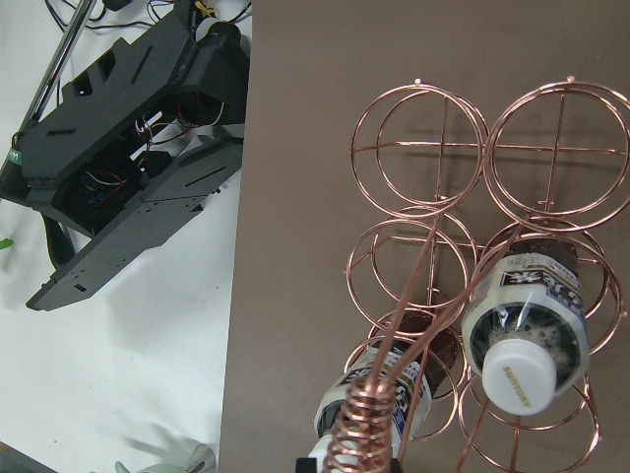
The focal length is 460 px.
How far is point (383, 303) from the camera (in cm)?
45.6
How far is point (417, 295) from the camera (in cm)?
43.9
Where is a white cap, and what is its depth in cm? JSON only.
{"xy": [519, 369], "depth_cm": 22.2}
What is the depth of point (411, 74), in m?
0.413
